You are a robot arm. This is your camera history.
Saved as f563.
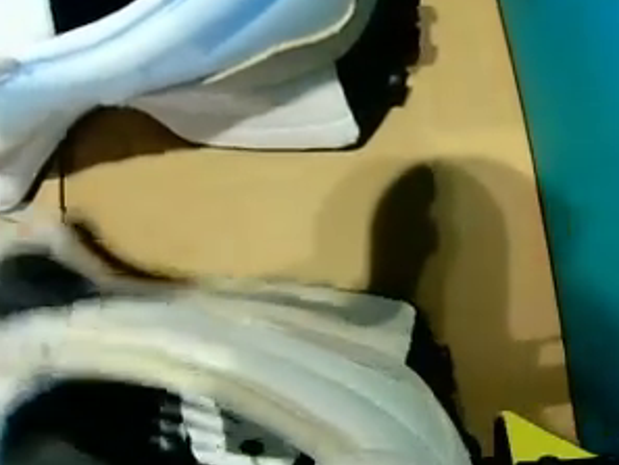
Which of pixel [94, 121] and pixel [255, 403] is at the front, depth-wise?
pixel [255, 403]
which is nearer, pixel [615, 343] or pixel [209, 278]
pixel [615, 343]
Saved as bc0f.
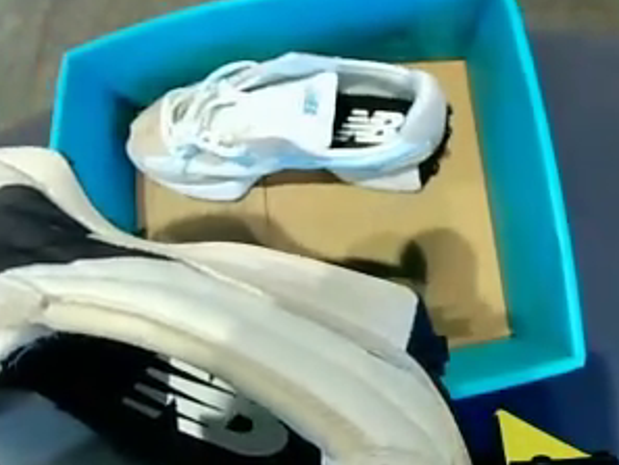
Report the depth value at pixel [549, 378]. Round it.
about 14 inches
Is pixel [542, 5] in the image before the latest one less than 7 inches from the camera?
yes
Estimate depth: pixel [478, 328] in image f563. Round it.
about 6 inches
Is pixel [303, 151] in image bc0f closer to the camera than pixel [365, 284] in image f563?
no
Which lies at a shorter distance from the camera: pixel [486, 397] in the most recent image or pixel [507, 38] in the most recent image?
pixel [507, 38] in the most recent image
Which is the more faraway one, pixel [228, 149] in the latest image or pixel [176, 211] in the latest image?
pixel [176, 211] in the latest image
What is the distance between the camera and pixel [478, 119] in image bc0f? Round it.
about 15 inches
